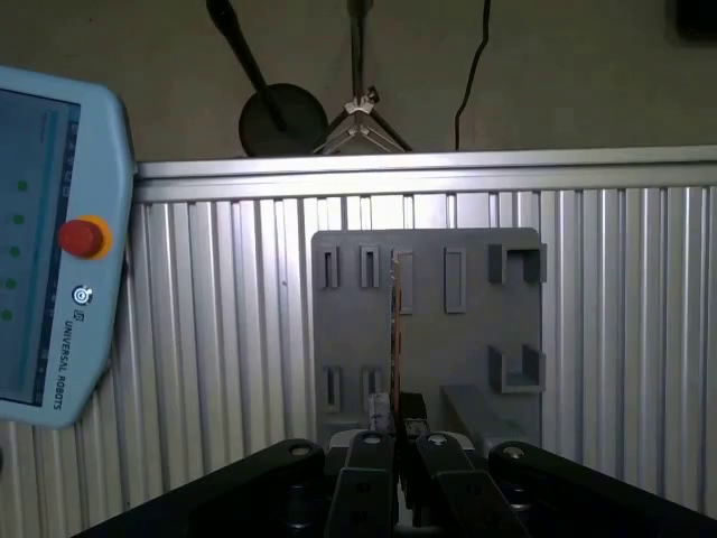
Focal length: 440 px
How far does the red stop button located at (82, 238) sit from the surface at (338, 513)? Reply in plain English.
Roughly 34.7cm.
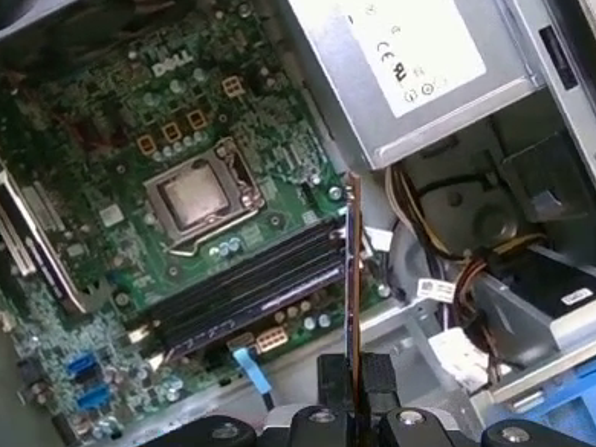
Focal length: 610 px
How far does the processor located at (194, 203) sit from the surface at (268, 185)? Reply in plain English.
Roughly 4.9cm.
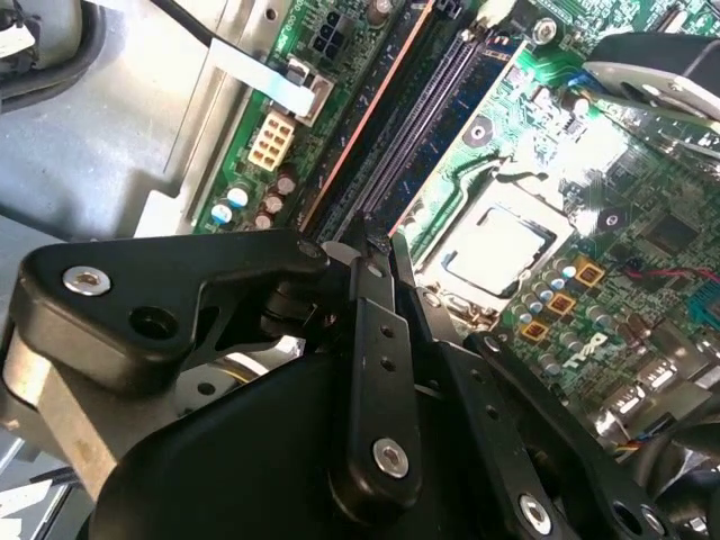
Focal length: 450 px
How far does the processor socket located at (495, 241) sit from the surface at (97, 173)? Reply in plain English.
Roughly 17.3cm.
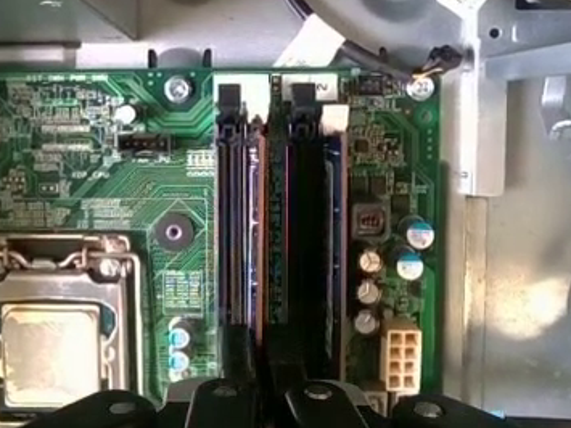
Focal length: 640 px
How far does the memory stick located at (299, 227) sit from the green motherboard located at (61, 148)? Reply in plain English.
Roughly 7.6cm.
